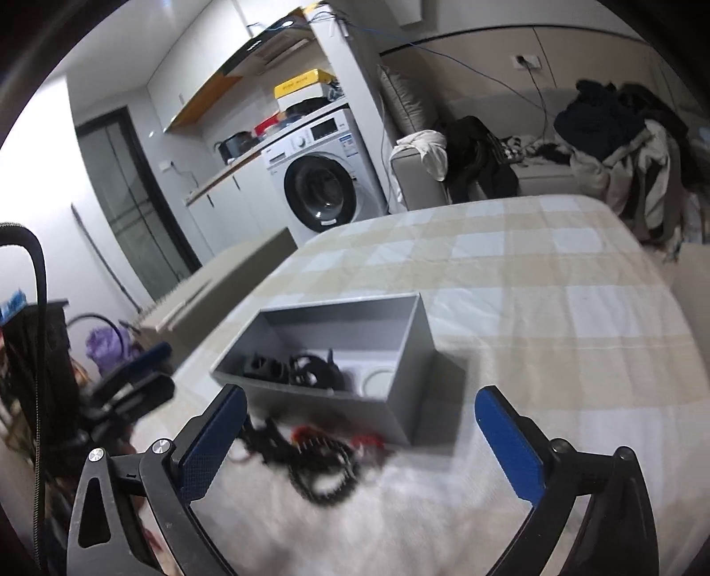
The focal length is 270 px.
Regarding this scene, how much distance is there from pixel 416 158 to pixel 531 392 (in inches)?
38.75

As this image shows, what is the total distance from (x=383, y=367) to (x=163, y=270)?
93.71 inches

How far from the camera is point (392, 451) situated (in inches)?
6.85

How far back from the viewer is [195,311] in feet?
1.59

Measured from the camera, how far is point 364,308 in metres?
0.23

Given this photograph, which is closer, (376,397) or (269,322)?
(376,397)

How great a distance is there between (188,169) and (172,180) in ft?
0.66

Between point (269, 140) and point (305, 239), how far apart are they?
2.188ft

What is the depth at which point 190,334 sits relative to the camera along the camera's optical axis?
0.47 meters

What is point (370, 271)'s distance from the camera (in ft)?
1.35

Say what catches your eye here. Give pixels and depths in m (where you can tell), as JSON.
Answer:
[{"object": "round white badge", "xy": [377, 380], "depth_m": 0.232}, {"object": "black bead bracelet", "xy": [326, 480]}]

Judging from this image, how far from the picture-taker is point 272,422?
8.80 inches

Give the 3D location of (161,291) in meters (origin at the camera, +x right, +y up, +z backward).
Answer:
(-1.695, 0.137, -1.851)

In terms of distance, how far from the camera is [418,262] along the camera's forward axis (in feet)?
1.24

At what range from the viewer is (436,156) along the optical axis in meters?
0.89

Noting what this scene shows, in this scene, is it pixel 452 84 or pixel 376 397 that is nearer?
pixel 376 397

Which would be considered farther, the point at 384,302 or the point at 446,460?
the point at 384,302

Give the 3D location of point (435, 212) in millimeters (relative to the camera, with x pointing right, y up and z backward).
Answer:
(150, 196, -522)
